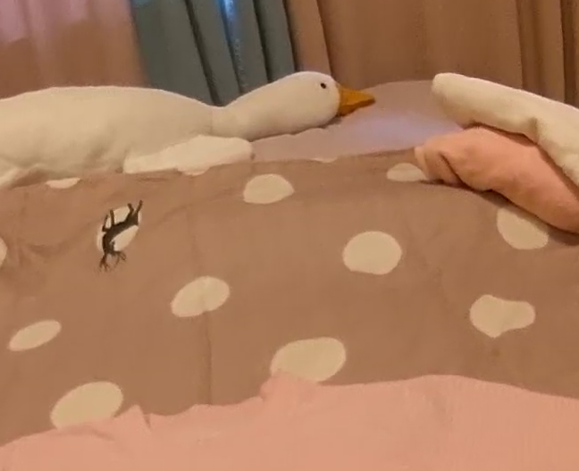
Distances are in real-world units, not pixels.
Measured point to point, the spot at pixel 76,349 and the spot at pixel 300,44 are 1.07 meters apart.
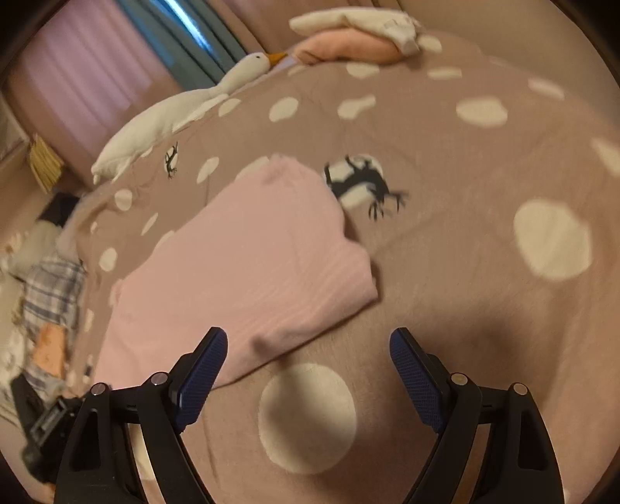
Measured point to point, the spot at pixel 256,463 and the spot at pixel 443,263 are 0.17 meters apart.
